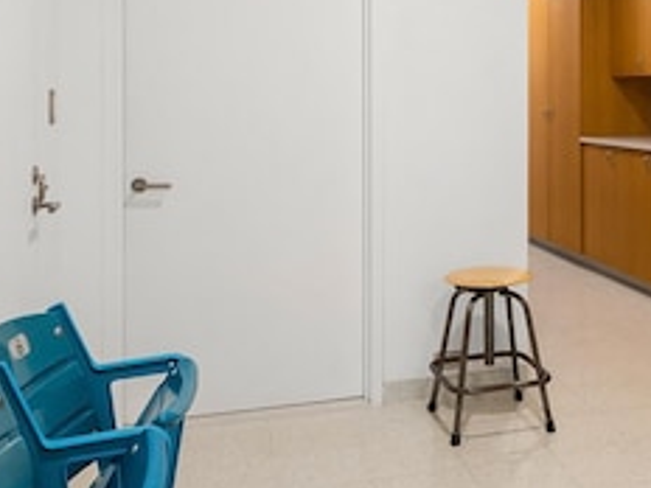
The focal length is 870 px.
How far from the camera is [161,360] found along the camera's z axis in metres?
2.47

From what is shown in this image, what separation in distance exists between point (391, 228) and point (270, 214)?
1.64 feet

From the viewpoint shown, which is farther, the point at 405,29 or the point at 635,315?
the point at 635,315

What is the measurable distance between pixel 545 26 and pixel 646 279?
2.41 m

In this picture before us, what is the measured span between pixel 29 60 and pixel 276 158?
106 centimetres

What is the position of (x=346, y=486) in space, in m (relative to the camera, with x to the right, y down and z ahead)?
(0.10, 0.80, 3.14)

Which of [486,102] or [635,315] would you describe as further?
[635,315]

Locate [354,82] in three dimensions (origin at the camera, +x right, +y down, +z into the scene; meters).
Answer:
(0.13, -0.69, 3.75)

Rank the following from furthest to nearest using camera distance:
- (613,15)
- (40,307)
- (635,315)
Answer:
(613,15)
(635,315)
(40,307)

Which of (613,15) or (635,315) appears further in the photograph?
(613,15)

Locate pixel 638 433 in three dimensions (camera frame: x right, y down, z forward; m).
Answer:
(1.20, 0.73, 3.30)

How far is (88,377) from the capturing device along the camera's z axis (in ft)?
8.08

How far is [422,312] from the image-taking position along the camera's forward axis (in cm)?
390

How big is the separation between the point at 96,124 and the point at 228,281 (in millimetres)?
808

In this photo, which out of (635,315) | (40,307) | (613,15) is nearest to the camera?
(40,307)

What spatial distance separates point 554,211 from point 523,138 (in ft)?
9.90

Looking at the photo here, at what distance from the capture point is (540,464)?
3135mm

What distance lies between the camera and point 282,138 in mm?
3771

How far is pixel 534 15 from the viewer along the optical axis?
6900 mm

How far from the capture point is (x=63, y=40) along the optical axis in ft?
11.7

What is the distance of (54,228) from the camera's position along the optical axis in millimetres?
3570

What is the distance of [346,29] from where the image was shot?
3710 millimetres

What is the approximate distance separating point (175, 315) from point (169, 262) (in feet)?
0.71
